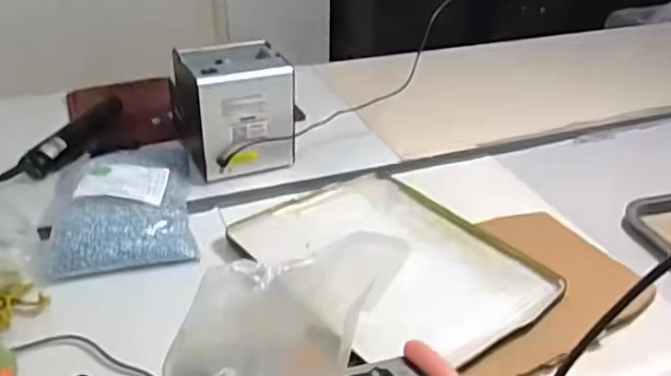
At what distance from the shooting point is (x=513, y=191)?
79.4cm

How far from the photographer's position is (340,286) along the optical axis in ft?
1.344

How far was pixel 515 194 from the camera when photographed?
79.3 centimetres

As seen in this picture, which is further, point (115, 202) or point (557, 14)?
point (557, 14)

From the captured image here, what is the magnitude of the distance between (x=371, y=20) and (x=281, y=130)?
144.2 cm

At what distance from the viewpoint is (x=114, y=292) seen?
0.609 m

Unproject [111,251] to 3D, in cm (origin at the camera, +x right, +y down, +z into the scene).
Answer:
(-23.1, 6.5, 62.5)

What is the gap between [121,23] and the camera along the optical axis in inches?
33.87

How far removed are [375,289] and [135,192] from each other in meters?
0.384

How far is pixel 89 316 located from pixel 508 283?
416 millimetres

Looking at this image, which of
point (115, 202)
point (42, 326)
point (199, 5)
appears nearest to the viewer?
point (42, 326)

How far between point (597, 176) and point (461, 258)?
31.5cm

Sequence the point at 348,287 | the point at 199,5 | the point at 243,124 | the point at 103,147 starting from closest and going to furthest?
1. the point at 348,287
2. the point at 243,124
3. the point at 103,147
4. the point at 199,5

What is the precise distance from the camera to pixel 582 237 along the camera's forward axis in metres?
0.714

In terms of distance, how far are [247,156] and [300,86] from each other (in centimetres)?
33.4

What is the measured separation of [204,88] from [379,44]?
4.916ft

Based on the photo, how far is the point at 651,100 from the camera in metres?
1.393

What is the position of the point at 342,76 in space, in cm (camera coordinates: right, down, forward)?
(1.3, -20.1, 109.2)

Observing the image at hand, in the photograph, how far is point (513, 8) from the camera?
221.9cm

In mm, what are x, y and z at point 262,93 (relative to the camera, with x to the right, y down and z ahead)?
(-91, -117, 747)

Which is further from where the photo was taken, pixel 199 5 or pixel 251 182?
pixel 199 5

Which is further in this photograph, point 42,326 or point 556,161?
point 556,161

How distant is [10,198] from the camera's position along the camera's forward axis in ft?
2.273
